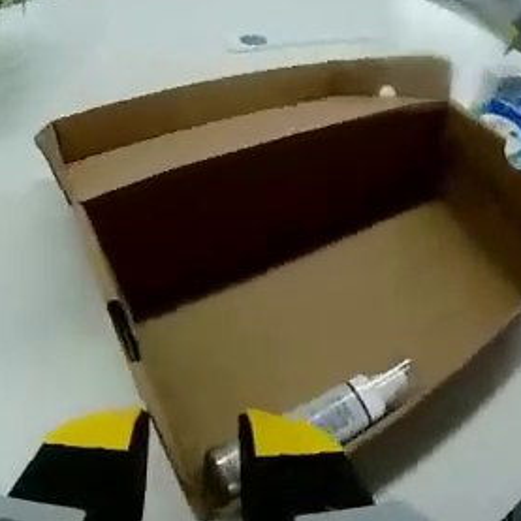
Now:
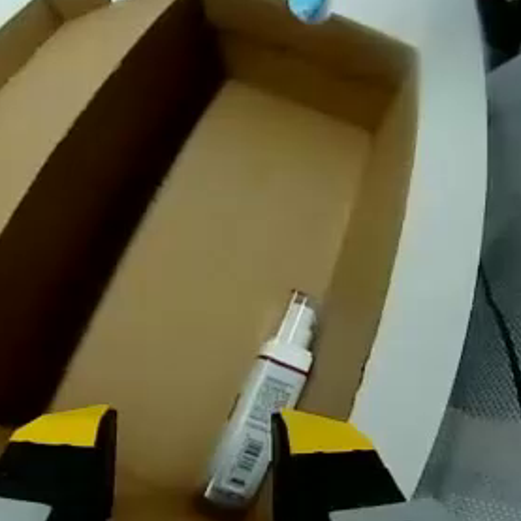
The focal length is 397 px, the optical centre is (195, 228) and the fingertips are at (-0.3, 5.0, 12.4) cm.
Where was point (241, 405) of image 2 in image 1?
[305, 409]
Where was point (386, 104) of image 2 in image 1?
out of view
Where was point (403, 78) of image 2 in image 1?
out of view
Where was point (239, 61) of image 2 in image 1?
[453, 189]
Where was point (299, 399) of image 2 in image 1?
[354, 441]
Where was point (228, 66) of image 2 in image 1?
[443, 190]
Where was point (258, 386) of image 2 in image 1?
[334, 405]
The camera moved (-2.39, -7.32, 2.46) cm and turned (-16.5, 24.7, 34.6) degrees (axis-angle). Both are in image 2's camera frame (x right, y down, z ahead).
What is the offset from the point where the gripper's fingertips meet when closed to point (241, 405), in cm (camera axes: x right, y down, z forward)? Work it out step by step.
Same point in image 1: (305, 409)
Lens distortion: significant, but it mostly cancels in the depth
Corrected for the turn = (305, 409) rotated by (16.5, -24.7, -34.6) degrees = (179, 248)
Shift in y = 248 - 405 = -157 px
Pixels from centre = 248 - 228 = 20 px
Depth = (focal length × move down - pixels from centre × move ahead) / shift = (397 × (-7.32) - 20 × 2.46) / (-157) = (-2906.04 - 49.2) / (-157) = -2955.24 / (-157) = 18.8 cm
Right of the camera ≈ 2.4 cm
Down from the camera ≈ 9.1 cm
Offset = (right, down, depth) - fingertips = (2.4, 9.1, 18.8) - (-0.3, 5.0, 12.4) = (2.7, 4.1, 6.4) cm
If I closed now, would that point be between the fingertips? no
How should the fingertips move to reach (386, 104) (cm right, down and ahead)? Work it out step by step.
Same point in image 1: out of view, so can't triangulate
Estimated depth ≈ 24.9 cm
Right of the camera ≈ 13.6 cm
Down from the camera ≈ -8.8 cm
Offset = (right, down, depth) - fingertips = (13.6, -8.8, 24.9) - (-0.3, 5.0, 12.4) = (13.9, -13.8, 12.5) cm
If I closed now, would that point be between the fingertips? no
